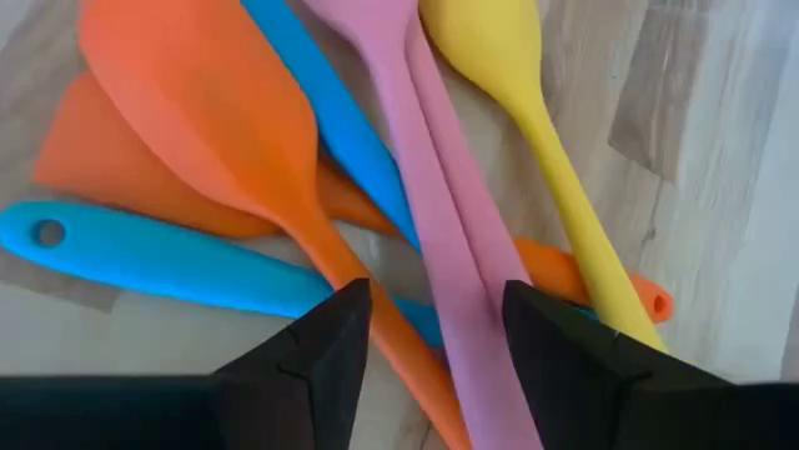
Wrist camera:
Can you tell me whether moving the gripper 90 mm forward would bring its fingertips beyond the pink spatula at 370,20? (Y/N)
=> Y
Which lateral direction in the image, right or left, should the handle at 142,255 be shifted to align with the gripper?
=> right
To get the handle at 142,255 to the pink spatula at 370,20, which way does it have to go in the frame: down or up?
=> up
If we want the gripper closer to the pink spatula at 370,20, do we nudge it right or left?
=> left
